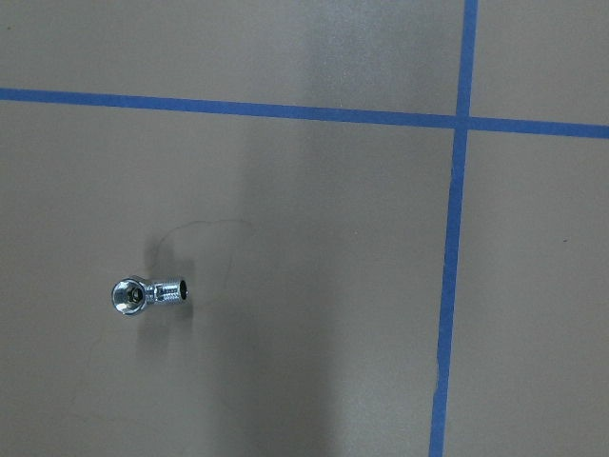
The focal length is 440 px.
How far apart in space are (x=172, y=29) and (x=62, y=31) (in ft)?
0.32

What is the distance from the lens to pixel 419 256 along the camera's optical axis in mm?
340

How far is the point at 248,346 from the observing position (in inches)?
13.63

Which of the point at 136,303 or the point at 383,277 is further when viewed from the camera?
the point at 383,277

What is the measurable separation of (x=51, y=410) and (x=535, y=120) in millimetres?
448

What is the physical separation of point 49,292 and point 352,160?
0.27m

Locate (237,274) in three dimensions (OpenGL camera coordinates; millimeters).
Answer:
(-54, -38, -350)

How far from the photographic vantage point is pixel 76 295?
35.8 centimetres

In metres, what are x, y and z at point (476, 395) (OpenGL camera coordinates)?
(0.130, -0.127, -0.332)

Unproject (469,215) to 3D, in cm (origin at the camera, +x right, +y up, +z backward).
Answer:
(12.7, 0.9, -33.9)

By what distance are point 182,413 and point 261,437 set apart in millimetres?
65

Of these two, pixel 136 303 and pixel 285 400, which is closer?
pixel 136 303

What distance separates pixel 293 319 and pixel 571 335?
21.0 cm

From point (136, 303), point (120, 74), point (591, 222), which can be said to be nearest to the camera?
point (136, 303)

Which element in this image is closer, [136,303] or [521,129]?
[136,303]

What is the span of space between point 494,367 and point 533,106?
20.3 centimetres

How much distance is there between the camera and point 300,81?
0.35 meters

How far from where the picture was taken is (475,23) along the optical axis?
1.136 ft

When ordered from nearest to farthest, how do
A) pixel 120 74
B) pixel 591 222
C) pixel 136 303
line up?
1. pixel 136 303
2. pixel 591 222
3. pixel 120 74

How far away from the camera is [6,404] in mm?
357

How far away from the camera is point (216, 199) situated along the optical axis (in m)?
0.35

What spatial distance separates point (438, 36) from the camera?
348mm

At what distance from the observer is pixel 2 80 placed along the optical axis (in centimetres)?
37.3
